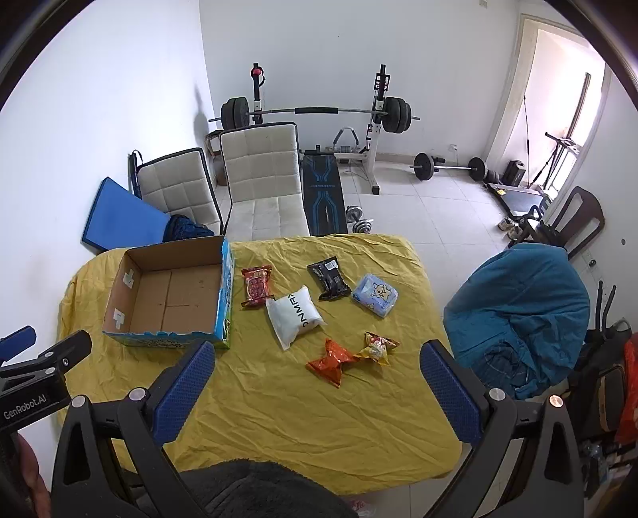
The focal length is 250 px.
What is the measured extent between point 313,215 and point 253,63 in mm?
1260

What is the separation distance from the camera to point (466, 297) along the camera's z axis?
33.20 inches

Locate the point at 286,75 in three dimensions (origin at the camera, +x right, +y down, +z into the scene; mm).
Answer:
(-242, -1374, 1348)

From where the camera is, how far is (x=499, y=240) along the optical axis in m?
1.609

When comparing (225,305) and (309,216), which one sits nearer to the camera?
(225,305)

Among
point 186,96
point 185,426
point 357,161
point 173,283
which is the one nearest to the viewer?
point 185,426

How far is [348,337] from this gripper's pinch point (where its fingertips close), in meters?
0.439

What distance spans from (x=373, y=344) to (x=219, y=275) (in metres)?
0.415

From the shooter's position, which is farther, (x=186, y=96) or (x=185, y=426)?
(x=186, y=96)

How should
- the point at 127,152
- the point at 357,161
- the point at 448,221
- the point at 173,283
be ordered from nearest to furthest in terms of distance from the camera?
the point at 173,283, the point at 127,152, the point at 448,221, the point at 357,161

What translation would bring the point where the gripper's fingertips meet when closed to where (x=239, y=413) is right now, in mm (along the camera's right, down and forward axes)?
(-168, 265, 295)

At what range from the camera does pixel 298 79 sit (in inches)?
54.58

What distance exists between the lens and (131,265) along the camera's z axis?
514mm

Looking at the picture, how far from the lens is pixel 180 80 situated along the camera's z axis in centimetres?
99.6

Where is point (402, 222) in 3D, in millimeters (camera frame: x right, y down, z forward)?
(584, -318, 1658)

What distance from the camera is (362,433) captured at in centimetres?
42.1

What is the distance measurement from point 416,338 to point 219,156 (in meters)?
1.889

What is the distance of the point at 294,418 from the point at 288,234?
808 millimetres

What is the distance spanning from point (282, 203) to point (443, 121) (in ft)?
5.480

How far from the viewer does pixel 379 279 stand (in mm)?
606

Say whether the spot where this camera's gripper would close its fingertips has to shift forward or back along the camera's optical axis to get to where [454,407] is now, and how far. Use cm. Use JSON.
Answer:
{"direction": "back", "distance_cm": 5.1}

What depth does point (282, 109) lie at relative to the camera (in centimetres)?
155.9

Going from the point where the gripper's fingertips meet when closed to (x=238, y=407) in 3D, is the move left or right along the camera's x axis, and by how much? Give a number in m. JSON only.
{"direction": "left", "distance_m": 0.171}

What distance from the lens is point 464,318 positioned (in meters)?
0.847

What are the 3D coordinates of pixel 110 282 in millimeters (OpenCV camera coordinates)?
(-662, 47, 566)

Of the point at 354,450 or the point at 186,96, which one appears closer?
the point at 354,450

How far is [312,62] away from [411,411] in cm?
197.1
